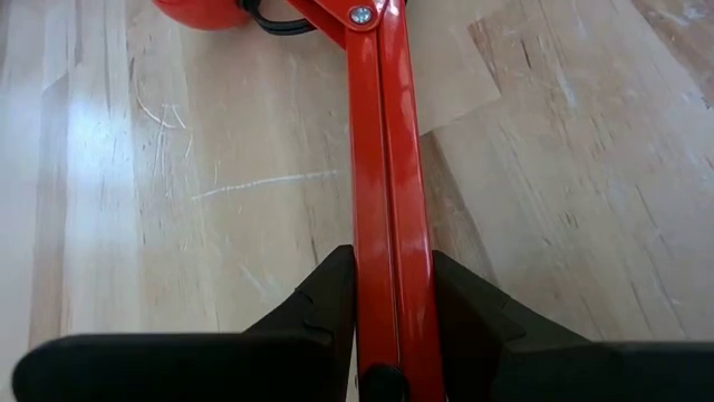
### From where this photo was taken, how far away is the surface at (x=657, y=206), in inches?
3.8 in

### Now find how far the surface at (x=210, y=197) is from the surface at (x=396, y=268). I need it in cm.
11.3 cm

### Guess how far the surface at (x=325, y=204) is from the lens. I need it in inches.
5.6 in

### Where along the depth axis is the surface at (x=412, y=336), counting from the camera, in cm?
8.5 cm

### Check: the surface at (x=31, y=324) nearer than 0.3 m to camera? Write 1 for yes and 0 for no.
1

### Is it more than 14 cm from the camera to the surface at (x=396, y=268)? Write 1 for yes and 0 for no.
0

